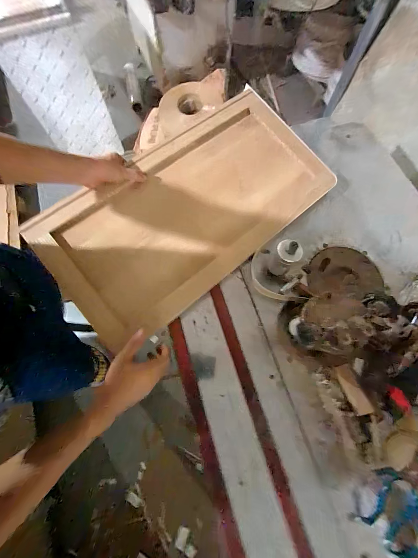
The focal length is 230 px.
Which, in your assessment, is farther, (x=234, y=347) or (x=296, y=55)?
(x=296, y=55)

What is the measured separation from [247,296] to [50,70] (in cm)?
155.7

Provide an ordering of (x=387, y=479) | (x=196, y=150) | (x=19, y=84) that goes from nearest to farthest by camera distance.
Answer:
1. (x=387, y=479)
2. (x=196, y=150)
3. (x=19, y=84)

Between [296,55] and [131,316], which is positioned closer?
[131,316]

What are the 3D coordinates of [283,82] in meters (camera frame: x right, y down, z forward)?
(0.656, -1.720, 2.028)

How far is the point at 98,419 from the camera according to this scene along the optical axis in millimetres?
421

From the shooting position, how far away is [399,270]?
24.00 inches

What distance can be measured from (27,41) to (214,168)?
119.9cm

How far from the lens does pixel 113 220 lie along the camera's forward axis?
1.877 feet

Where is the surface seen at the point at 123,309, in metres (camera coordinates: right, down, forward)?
(-0.199, 0.071, 0.536)

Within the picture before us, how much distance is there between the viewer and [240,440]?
0.479 m

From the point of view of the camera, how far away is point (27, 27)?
102.0 centimetres

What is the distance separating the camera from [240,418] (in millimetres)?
499

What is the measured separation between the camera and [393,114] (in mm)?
1075

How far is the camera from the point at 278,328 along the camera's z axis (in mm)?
557

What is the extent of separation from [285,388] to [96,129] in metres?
1.818

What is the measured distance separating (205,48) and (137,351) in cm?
219.6

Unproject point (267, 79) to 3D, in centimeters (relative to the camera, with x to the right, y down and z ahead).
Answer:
(52.5, -180.4, 209.3)

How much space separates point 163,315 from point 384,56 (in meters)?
1.443

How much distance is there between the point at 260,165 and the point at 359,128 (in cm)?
40.0

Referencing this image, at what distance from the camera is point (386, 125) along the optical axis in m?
1.120

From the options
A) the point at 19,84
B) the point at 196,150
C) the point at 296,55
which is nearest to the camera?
the point at 196,150
